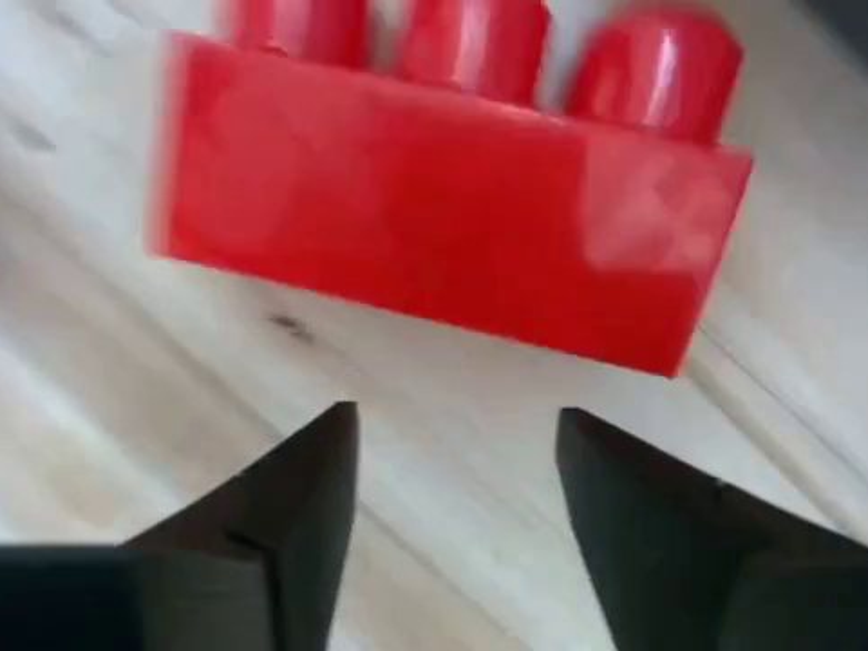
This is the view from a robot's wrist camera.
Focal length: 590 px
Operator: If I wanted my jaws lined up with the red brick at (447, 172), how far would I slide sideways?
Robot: 0.4 cm to the left.
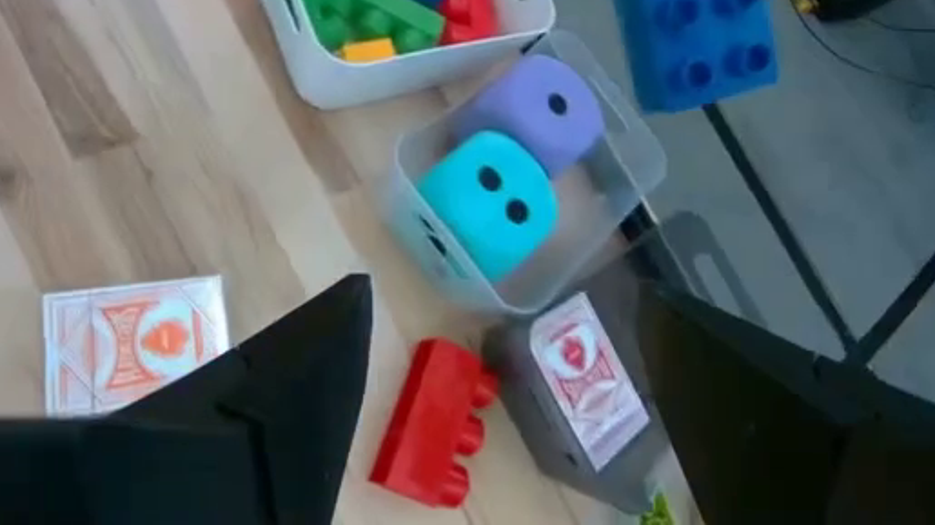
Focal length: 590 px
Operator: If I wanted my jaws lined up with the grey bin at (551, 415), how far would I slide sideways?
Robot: 5.6 cm to the right.
